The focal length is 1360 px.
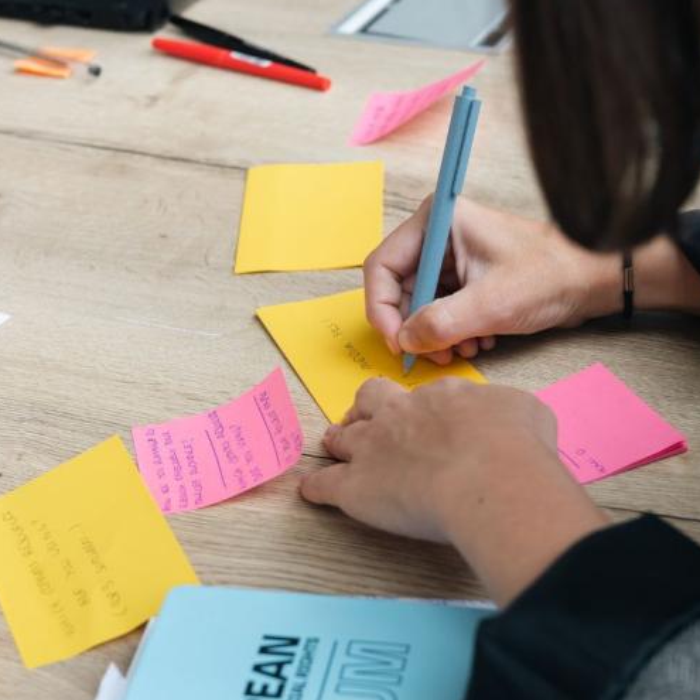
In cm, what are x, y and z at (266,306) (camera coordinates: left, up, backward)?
(5, 3, -87)

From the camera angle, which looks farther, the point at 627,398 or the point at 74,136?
the point at 74,136

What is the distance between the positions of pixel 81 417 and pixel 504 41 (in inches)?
22.8

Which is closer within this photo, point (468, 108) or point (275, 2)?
point (468, 108)

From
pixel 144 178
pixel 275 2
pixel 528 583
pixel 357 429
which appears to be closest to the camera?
pixel 528 583

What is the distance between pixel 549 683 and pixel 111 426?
329 mm

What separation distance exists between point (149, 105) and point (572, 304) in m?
0.45

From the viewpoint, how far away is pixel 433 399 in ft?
2.37

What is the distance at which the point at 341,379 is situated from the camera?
31.9 inches

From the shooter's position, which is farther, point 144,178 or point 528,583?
point 144,178

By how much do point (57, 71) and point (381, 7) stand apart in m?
0.31

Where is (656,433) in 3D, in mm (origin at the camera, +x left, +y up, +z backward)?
(-169, -46, -746)

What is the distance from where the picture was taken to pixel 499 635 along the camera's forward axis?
56 centimetres

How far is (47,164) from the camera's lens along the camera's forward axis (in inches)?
40.7

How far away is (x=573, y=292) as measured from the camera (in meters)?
0.82

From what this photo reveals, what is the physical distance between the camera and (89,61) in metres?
1.18

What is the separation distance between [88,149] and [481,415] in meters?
0.49

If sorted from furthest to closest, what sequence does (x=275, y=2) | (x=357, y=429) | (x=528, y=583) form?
(x=275, y=2) → (x=357, y=429) → (x=528, y=583)

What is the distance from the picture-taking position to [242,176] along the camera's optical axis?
101 cm

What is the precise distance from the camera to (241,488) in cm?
73

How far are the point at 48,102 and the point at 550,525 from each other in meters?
0.67

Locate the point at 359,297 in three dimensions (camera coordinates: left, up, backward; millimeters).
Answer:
(-6, 34, -876)

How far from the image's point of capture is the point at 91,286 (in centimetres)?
90
